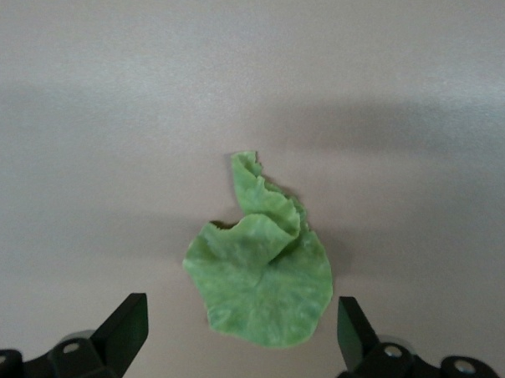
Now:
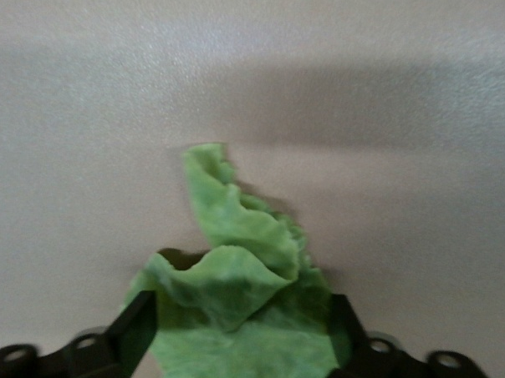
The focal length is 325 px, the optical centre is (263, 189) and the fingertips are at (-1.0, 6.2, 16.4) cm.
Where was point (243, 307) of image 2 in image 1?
[265, 256]
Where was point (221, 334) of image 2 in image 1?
[250, 276]
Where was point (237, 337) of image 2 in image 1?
[260, 276]
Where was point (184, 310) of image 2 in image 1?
[225, 260]
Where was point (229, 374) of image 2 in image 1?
[254, 307]
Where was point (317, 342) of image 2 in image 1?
[314, 282]
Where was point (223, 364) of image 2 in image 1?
[251, 299]
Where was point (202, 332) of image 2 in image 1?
[237, 275]
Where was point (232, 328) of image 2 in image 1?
[258, 271]
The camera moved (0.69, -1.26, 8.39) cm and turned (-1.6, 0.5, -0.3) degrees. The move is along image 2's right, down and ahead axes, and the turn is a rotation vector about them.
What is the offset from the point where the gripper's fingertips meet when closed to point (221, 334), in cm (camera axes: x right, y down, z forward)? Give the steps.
Same point in image 1: (250, 276)
Lens distortion: small
With the camera's turn undone = (250, 276) rotated by (1.6, -0.5, 0.3) degrees = (247, 266)
Disparity in y = 266 - 334 = -68 px
Pixels from centre = 266 - 189 = 77 px
Depth = (focal length * move down - pixels from centre * move ahead) / disparity = (325 * (-1.26) - 77 * 8.39) / (-68) = (-409.5 - 646.03) / (-68) = -1055.53 / (-68) = 15.5 cm
Right of the camera = (x - centre x) * depth / focal length = (221 - 263) * 15.5 / 325 = -2.0 cm
Down from the camera = (y - centre y) * depth / focal length = (334 - 189) * 15.5 / 325 = 6.9 cm
Offset = (right, down, depth) - fingertips = (-2.0, 6.9, 15.5) - (-1.0, 6.2, 16.4) = (-1.0, 0.7, -0.9) cm
Between the fingers? yes
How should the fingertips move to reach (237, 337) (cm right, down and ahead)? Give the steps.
Same point in image 1: (260, 276)
Lens distortion: small
With the camera's turn undone = (260, 276) rotated by (1.6, -0.5, 0.3) degrees = (257, 266)
Disparity in y = 266 - 337 = -71 px
Pixels from centre = 266 - 189 = 77 px
Depth = (focal length * move down - pixels from centre * move ahead) / disparity = (325 * (-1.26) - 77 * 8.39) / (-71) = (-409.5 - 646.03) / (-71) = -1055.53 / (-71) = 14.9 cm
Right of the camera = (x - centre x) * depth / focal length = (237 - 263) * 14.9 / 325 = -1.2 cm
Down from the camera = (y - centre y) * depth / focal length = (337 - 189) * 14.9 / 325 = 6.8 cm
Offset = (right, down, depth) - fingertips = (-1.2, 6.8, 14.9) - (-1.0, 6.2, 16.4) = (-0.2, 0.6, -1.5) cm
Between the fingers? yes
